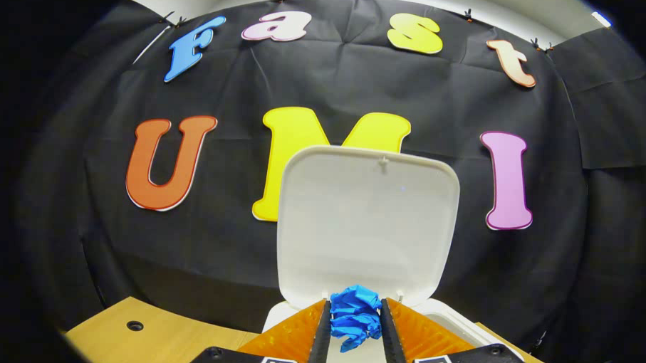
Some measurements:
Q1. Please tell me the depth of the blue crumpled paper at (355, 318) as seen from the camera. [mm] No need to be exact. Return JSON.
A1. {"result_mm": 112}

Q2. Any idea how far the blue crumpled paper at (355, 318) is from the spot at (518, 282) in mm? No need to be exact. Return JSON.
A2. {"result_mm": 604}

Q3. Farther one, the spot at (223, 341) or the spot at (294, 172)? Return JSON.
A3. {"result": "spot at (223, 341)"}

